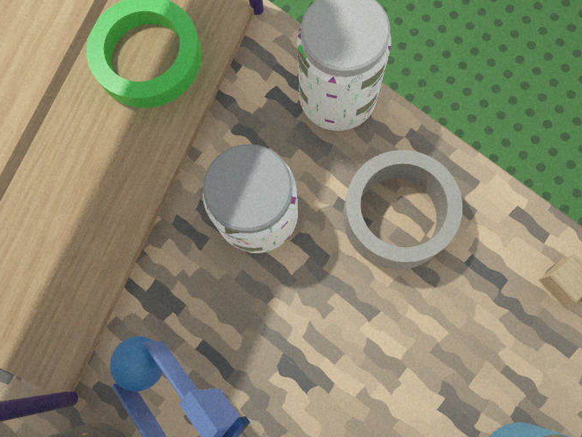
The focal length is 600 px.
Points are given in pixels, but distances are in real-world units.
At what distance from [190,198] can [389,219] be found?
0.195 m

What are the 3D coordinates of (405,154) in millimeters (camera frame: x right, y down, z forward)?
(103, -57, 545)

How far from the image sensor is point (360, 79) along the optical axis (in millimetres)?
494

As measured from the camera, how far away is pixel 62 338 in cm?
55.4

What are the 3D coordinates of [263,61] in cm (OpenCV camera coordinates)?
(-2.8, -16.2, 62.2)

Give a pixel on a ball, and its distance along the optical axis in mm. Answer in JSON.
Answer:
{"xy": [134, 365], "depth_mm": 447}

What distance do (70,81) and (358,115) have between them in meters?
0.294

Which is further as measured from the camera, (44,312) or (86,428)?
(44,312)

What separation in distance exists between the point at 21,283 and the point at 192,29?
0.968ft

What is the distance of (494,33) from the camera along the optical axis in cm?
149.0

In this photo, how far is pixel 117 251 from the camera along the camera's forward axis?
570mm

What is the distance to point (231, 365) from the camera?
55.6 cm

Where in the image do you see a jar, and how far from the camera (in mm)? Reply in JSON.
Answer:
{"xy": [251, 198], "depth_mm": 489}

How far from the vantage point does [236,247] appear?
569mm

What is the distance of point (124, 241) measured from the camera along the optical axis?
57.2 cm

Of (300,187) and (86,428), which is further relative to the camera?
(300,187)

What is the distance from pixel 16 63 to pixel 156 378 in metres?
0.249

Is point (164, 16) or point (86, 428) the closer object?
point (86, 428)

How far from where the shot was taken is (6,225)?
1.899 ft
